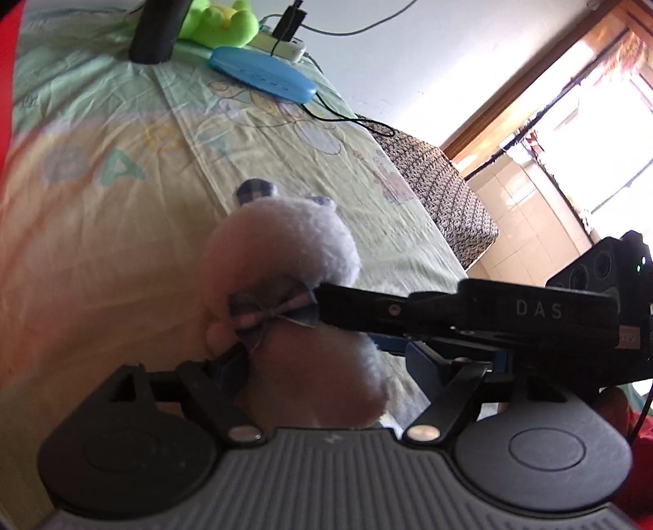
I want to know how far pixel (265,479) is from the camera. No need to be exact.
about 5 centimeters
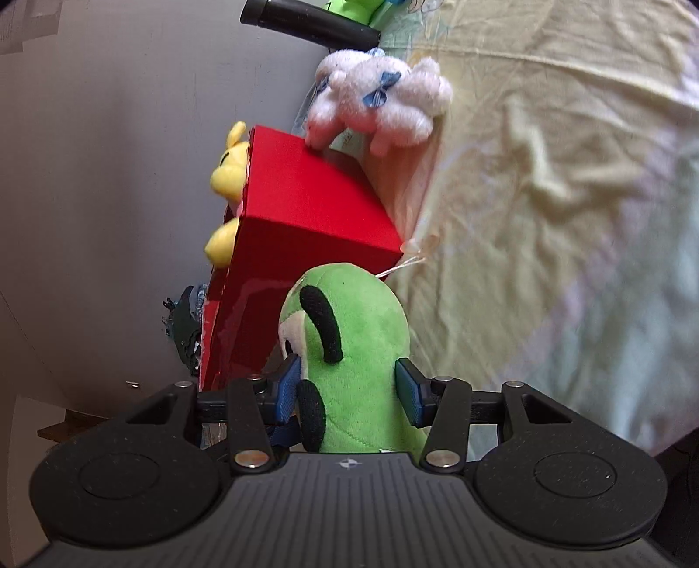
I want to know how far pixel (185,81) is from the camera. No need to be exact.
about 57 centimeters
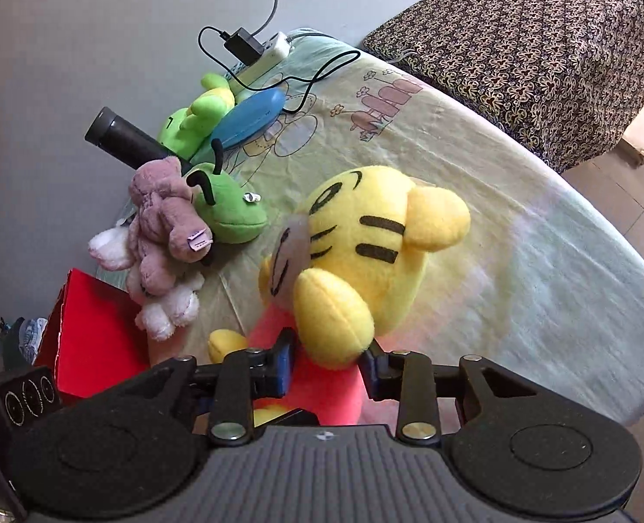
I want to know how far pixel (327,86) is from the camera. No need to be exact.
about 38 centimeters
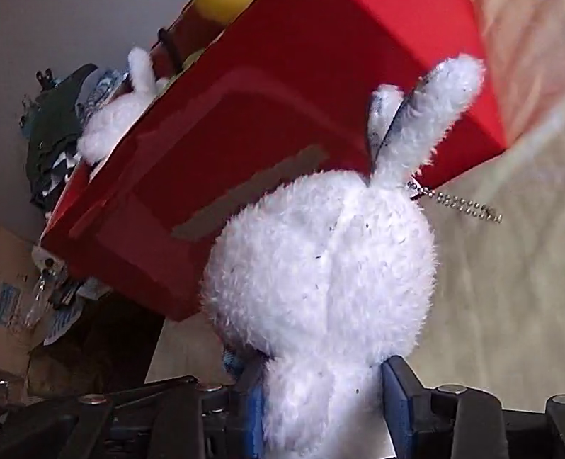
I want to know how far pixel (443,394) is from the camera. No need to be exact.
about 10 centimeters
